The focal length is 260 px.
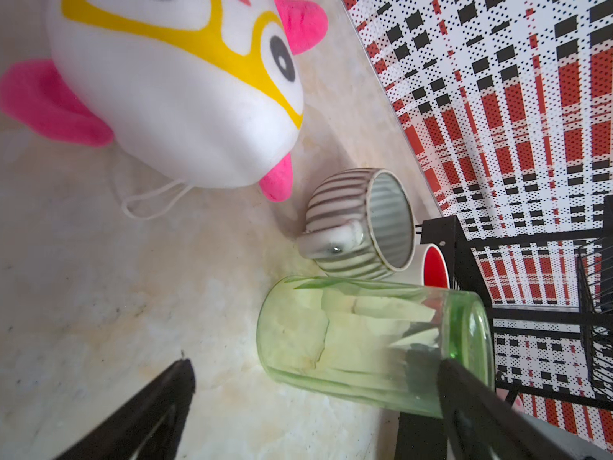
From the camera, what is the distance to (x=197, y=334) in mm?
165

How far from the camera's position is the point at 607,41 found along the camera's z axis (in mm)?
336

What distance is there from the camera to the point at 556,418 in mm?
663

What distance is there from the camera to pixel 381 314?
0.470 feet

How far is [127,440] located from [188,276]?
105 mm

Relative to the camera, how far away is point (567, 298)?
732 mm

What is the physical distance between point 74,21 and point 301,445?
0.276 meters

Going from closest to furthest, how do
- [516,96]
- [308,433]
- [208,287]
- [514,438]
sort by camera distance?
[514,438] → [208,287] → [308,433] → [516,96]

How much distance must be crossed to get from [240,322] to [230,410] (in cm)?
5.2

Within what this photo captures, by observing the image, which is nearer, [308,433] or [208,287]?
[208,287]

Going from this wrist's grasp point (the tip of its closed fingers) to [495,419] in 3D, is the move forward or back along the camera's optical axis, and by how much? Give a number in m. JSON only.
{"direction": "back", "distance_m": 0.031}

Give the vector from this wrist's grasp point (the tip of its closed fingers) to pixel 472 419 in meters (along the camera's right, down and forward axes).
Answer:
(0.046, 0.002, -0.021)

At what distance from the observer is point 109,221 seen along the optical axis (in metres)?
0.139

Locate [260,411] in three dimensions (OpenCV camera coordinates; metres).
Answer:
(-0.033, 0.123, 0.190)

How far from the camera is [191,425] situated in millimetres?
156

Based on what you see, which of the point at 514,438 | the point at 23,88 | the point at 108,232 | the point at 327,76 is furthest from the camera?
the point at 327,76

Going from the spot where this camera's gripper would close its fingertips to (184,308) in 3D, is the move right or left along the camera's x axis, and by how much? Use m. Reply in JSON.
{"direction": "left", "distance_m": 0.078}

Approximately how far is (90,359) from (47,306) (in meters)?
0.030

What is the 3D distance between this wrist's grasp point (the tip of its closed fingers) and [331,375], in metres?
0.069

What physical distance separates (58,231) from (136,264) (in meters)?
0.036

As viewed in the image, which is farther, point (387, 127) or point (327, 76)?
point (387, 127)

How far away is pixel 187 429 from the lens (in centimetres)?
15.4

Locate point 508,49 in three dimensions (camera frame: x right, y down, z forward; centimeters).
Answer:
(30.9, -25.8, 38.3)

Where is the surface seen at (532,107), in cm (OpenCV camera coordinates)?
(38.5, -19.6, 42.7)

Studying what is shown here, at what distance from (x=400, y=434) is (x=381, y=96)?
436 mm

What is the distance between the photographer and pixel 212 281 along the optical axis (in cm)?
17.6

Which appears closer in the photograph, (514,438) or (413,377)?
(514,438)
